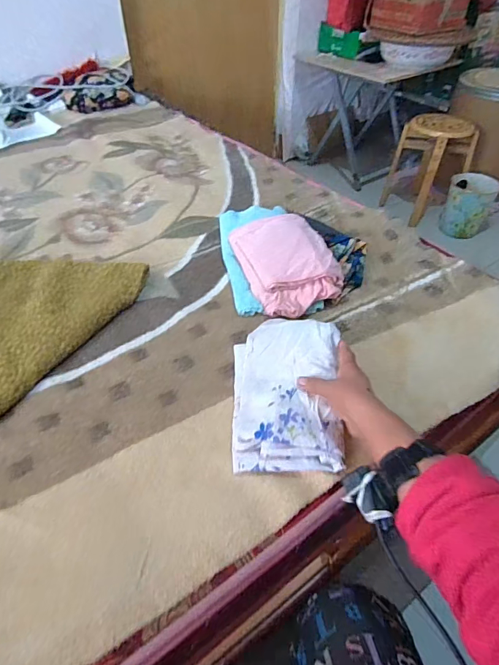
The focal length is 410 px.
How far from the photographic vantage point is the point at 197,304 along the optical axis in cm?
76.6

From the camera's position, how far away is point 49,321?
2.261 feet

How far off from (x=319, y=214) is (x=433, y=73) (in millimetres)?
1702

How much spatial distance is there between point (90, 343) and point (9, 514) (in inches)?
11.02

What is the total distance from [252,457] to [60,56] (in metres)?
1.71

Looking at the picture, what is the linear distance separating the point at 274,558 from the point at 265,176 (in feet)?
3.09

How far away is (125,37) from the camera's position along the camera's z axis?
1604 millimetres

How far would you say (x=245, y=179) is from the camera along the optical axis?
1121 millimetres

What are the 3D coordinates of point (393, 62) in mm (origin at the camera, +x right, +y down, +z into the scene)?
(665, -1252, 1878)

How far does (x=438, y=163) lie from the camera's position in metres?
1.72

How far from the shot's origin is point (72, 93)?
58.14 inches

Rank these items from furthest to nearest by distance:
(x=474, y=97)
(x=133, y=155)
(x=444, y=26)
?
(x=474, y=97), (x=444, y=26), (x=133, y=155)

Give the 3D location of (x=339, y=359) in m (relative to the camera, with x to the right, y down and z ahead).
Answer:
(0.129, 0.039, 0.583)

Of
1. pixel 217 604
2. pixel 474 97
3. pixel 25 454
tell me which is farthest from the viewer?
pixel 474 97

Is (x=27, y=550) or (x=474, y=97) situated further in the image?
(x=474, y=97)

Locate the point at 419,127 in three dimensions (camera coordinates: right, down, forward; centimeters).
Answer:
(73.7, -89.4, 176.5)

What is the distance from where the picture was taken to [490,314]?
73.6 cm

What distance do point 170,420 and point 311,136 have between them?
2.21m

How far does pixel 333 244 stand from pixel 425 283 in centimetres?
19.6

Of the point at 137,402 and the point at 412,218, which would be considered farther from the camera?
the point at 412,218

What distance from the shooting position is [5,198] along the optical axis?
3.406 feet

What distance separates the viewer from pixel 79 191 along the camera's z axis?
1.06 metres

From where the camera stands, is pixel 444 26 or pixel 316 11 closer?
pixel 444 26
